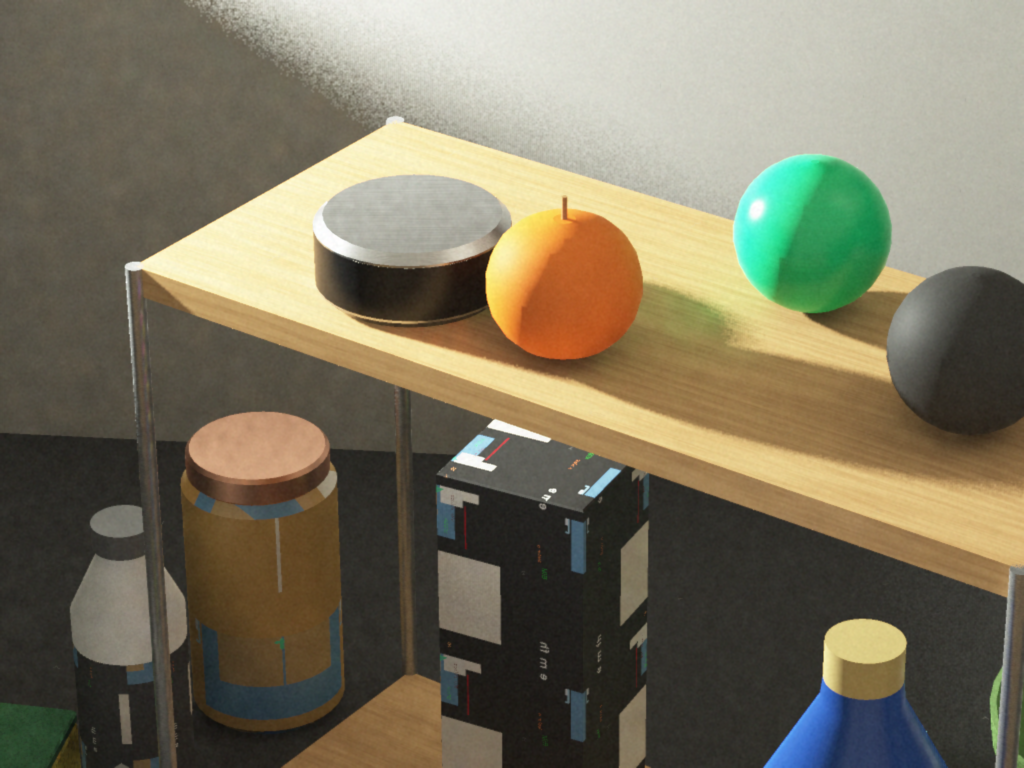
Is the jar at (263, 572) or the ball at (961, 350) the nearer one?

the ball

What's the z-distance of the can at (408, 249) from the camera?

4.8 feet

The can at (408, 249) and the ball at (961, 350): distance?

0.8 feet

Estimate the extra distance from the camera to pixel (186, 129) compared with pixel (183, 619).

0.9 feet

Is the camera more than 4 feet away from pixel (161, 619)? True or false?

true

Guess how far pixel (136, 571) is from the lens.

5.4 feet

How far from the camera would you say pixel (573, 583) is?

5.1 feet

